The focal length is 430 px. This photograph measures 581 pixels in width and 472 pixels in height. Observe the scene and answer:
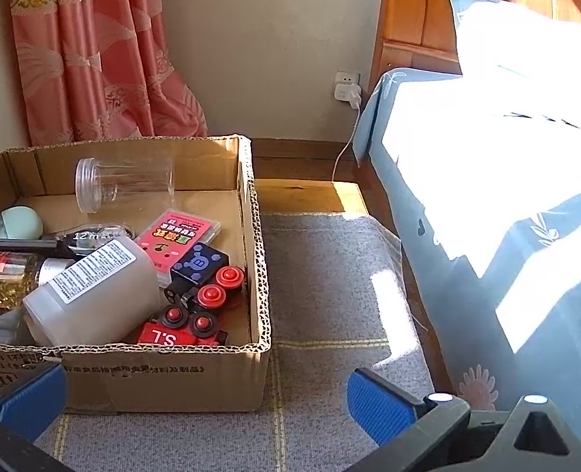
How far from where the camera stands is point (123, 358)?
0.712 ft

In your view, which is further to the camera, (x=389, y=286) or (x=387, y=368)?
(x=389, y=286)

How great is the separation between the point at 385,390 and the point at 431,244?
895mm

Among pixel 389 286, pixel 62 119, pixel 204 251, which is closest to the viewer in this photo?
pixel 204 251

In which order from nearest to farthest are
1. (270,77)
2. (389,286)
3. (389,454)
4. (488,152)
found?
1. (389,454)
2. (389,286)
3. (488,152)
4. (270,77)

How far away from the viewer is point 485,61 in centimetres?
113.4

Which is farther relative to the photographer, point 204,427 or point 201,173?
point 201,173

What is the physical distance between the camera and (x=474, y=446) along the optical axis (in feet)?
0.268

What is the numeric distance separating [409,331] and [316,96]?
1.272 metres

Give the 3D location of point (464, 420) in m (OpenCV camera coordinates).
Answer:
(0.038, 0.037, 0.081)

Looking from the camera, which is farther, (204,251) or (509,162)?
(509,162)

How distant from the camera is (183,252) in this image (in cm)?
34.7

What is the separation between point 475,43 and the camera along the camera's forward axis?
113.1 cm

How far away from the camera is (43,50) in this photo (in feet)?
2.274

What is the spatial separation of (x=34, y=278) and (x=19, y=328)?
42 mm

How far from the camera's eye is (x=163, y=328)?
0.272 meters

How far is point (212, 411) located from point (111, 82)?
0.913 metres

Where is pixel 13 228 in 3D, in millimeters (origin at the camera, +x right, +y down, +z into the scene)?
(-244, -10, 334)

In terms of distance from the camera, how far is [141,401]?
0.250 metres

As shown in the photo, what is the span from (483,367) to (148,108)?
0.976 m

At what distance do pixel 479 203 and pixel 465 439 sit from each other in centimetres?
79.2

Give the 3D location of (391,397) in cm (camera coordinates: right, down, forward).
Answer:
(2.8, 4.1, 10.7)

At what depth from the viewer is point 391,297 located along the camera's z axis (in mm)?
382
